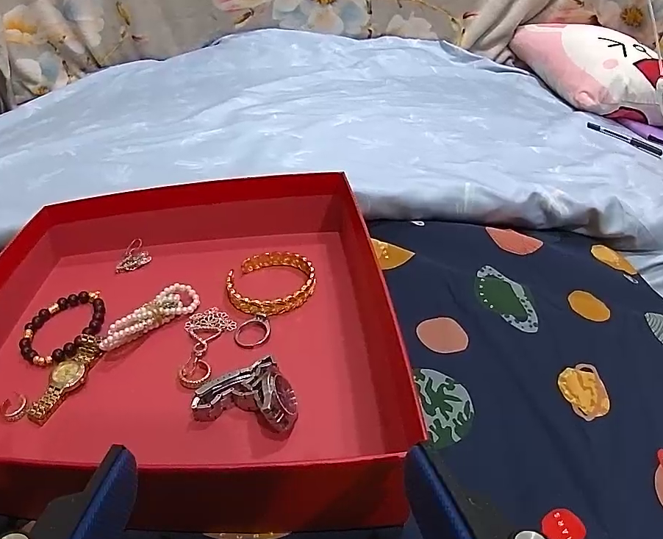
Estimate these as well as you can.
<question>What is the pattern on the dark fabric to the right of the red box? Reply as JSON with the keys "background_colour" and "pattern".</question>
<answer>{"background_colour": "dark navy blue", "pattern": "scattered rounded, planet-like shapes in orange, pink and green"}</answer>
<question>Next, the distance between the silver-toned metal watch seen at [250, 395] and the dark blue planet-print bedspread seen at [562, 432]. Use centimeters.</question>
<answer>15.3</answer>
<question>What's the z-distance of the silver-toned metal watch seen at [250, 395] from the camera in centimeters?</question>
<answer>19.8</answer>
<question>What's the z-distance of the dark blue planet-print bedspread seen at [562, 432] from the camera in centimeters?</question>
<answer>19.2</answer>
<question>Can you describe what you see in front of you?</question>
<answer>An open red box sits on a bed, holding an assortment of jewellery that includes bracelets, rings, a gold-toned watch and a silver-toned watch. The bed has a dark printed cover and a light blue one, with a floral fabric behind. A pink and white cushion with a cartoon face lies at the upper right, with a pen near it.</answer>
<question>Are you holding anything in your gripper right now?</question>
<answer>No, the jaws are open and empty.</answer>
